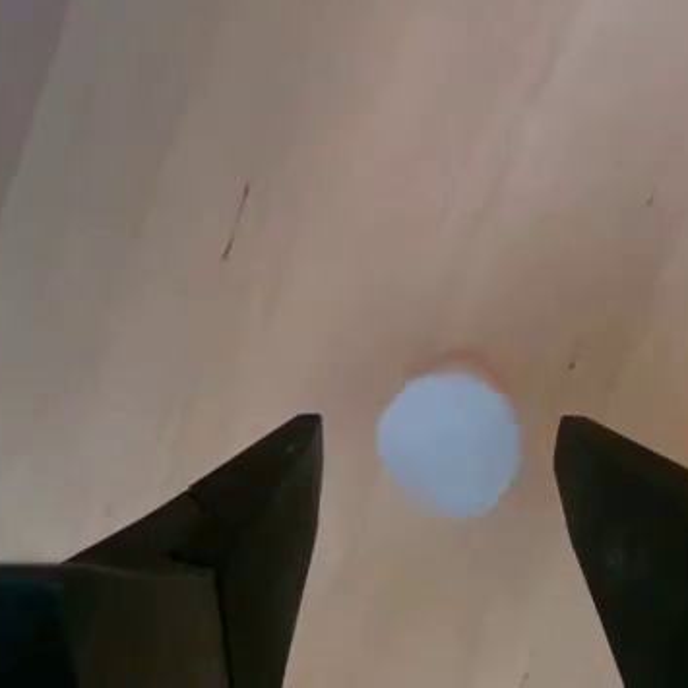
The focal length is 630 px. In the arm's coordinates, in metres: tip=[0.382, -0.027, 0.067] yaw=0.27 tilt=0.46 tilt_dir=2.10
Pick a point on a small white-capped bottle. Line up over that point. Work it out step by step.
Small white-capped bottle: pixel (446, 440)
Where the gripper would land: (439, 453)
Gap right in the picture ≈ 0.002 m
Gap up in the picture ≈ 0.003 m
Picture right, in the arm's axes = (cos(yaw), sin(yaw)) = (cos(0.27), sin(0.27)) = (0.964, 0.267)
Picture up, in the arm's axes = (-sin(yaw), cos(yaw)) = (-0.267, 0.964)
Move = gap right × picture right + gap up × picture up = 0.002 × (0.964, 0.267) + 0.003 × (-0.267, 0.964) = (0.001, 0.003) m
Goal = tip + move = (0.382, -0.027) + (0.001, 0.003) = (0.383, -0.024) m
Distance to move = √(0.001² + 0.003²) = 0.003 m
Lined up before moving (within 0.02 m)? 0.003 < 0.02, so yes
